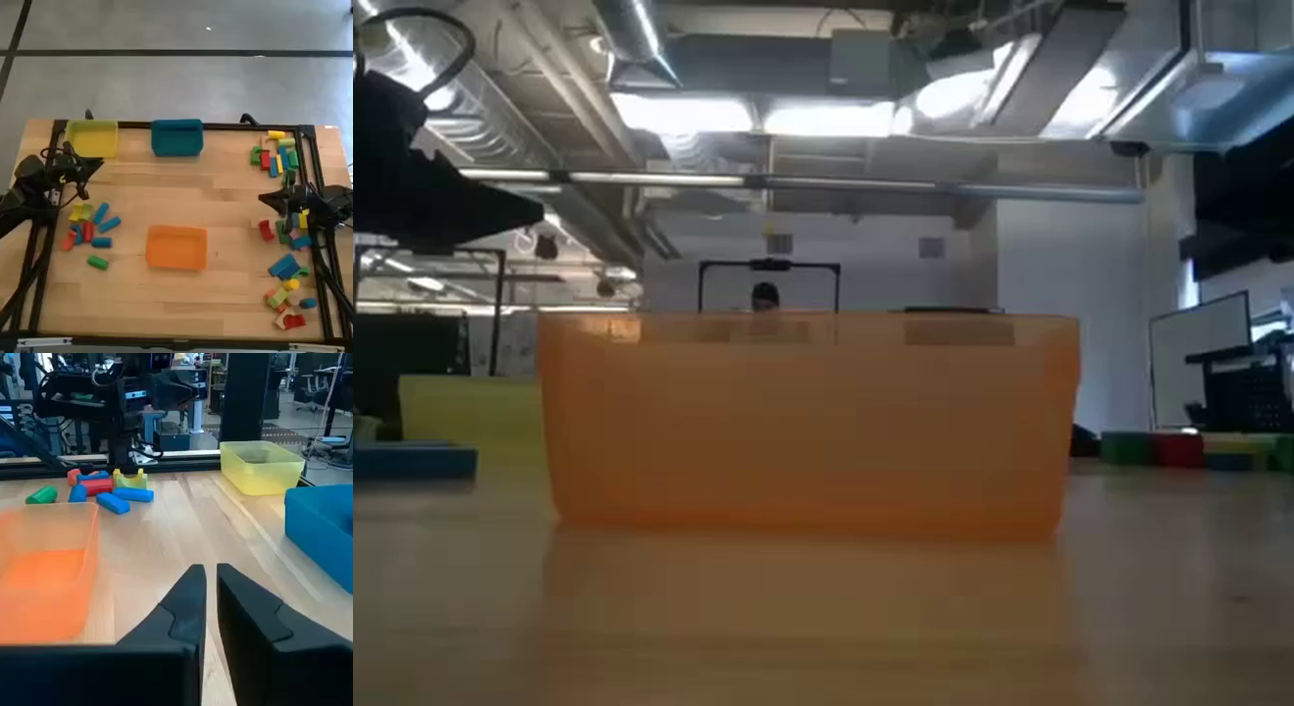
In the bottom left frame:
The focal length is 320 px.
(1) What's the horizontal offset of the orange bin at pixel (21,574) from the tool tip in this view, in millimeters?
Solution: From here, 205 mm left.
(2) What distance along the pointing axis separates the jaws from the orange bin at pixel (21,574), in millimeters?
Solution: About 252 mm.
